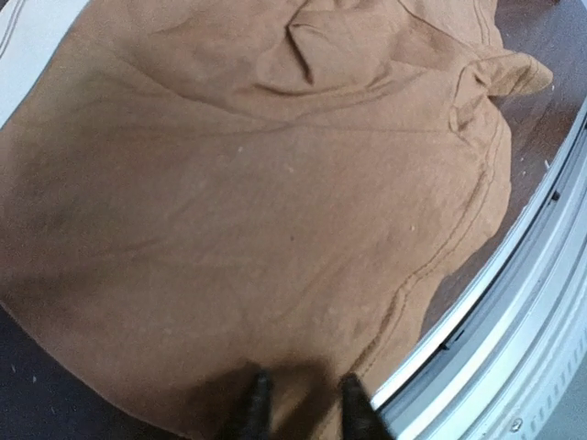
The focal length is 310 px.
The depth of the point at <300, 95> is 10.3 cm.
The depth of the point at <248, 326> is 9.5 cm.
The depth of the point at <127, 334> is 8.3 cm.
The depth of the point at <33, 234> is 7.4 cm.
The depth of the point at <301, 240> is 10.1 cm.
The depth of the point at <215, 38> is 9.4 cm.
